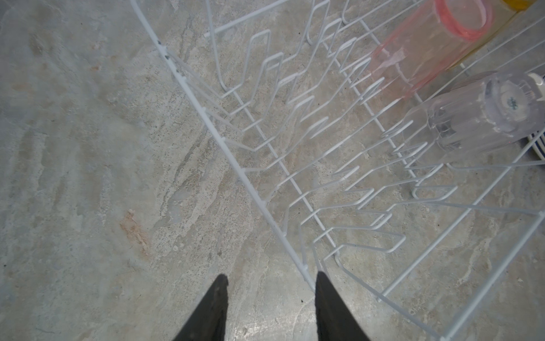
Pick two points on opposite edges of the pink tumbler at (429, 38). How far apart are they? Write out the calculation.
Real span ≈ 6.8 cm
Edge pixels: (409, 17), (453, 63)
Span in pixels = √((453 - 409)² + (63 - 17)²) = 64 px
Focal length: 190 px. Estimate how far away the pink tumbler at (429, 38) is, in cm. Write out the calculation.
Depth = focal length · real span / span in pixels = 190 · 6.8 / 64 = 20.2 cm
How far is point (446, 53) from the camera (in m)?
0.201
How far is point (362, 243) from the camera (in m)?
0.258
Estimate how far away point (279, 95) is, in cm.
27.5
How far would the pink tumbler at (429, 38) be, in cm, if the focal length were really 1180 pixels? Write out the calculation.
Depth = focal length · real span / span in pixels = 1180 · 6.8 / 64 = 125.4 cm
